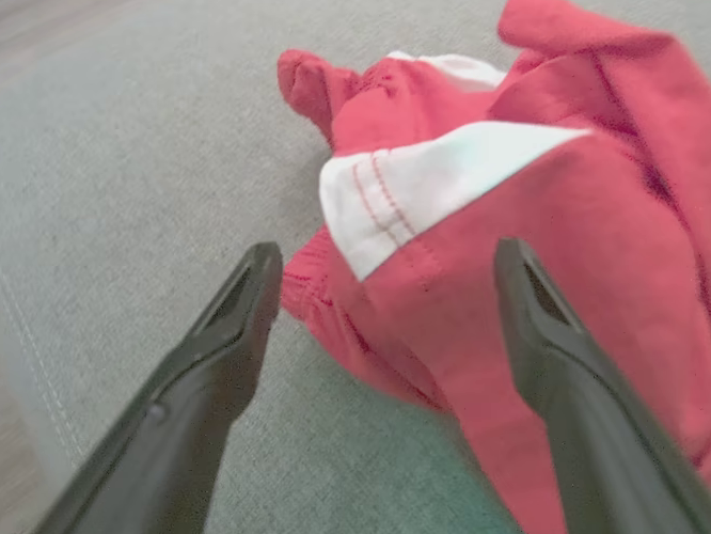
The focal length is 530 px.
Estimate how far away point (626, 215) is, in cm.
11.9
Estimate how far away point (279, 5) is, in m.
0.394
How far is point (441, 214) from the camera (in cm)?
12.1
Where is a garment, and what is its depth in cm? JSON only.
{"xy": [585, 154], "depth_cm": 11.9}
